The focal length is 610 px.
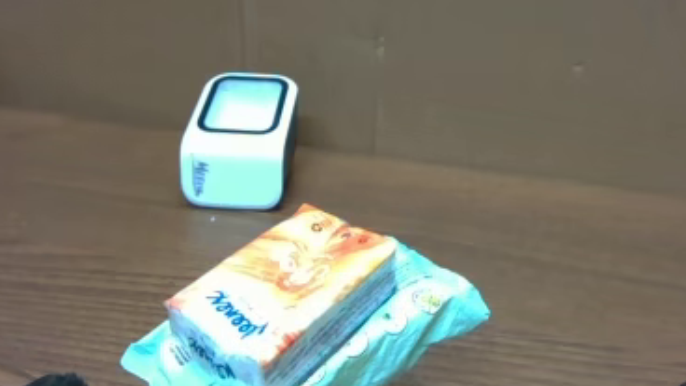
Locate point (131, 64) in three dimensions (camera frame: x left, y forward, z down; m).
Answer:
(0.244, 0.715, -0.149)

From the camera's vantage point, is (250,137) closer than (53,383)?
No

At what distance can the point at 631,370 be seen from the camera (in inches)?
14.21

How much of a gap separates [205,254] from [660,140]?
43.2 centimetres

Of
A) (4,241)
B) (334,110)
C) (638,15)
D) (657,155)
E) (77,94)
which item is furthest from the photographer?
(77,94)

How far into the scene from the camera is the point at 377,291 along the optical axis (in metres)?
0.23

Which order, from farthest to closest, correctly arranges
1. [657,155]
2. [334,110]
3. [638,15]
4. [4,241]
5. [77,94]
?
[77,94] > [334,110] > [657,155] > [638,15] > [4,241]

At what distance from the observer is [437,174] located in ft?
2.03

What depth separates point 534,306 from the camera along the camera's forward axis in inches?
16.44

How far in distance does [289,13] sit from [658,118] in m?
0.38

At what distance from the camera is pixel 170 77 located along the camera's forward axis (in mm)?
707

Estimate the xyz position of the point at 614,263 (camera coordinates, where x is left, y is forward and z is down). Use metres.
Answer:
(-0.216, 0.468, 0.056)

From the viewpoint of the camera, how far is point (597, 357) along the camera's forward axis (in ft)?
1.22

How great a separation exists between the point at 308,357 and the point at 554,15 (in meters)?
0.46

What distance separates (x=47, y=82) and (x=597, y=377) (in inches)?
27.75

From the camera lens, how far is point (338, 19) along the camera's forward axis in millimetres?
614

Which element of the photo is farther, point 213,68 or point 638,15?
point 213,68

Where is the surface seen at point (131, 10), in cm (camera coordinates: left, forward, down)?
(23.4, 68.5, -20.4)

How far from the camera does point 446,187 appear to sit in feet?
1.93

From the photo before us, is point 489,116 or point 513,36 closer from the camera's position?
point 513,36

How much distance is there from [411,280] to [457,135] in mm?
409

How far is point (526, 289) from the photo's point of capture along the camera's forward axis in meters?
0.44

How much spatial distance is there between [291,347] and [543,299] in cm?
28.1
